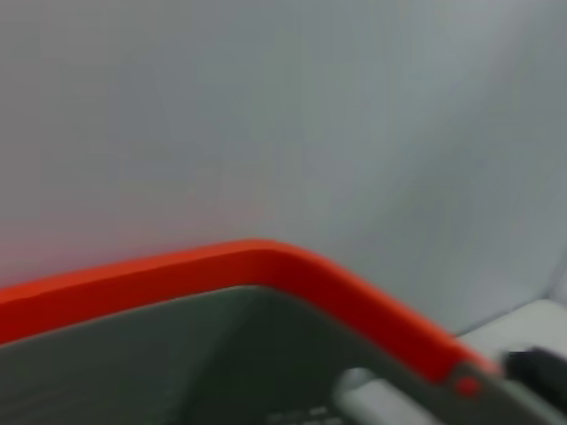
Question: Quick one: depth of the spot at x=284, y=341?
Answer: 15.4 in

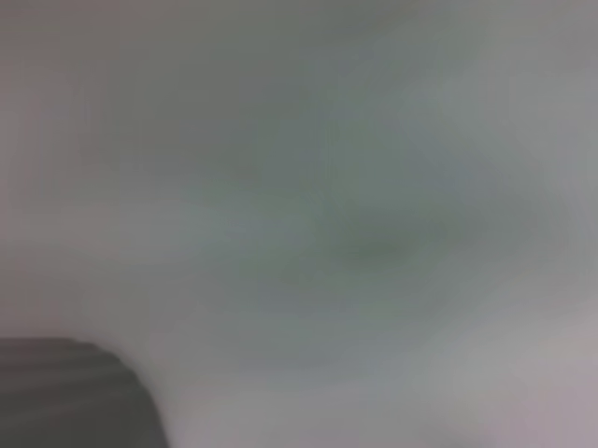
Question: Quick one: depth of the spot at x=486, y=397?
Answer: 7.3 in

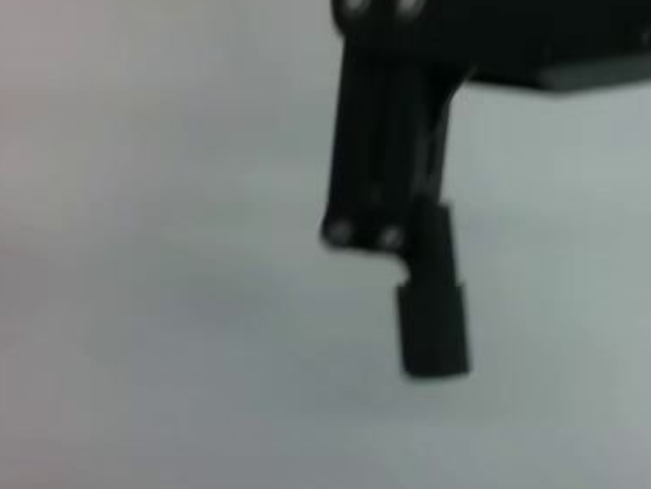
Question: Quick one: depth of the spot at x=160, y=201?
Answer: 13.5 in

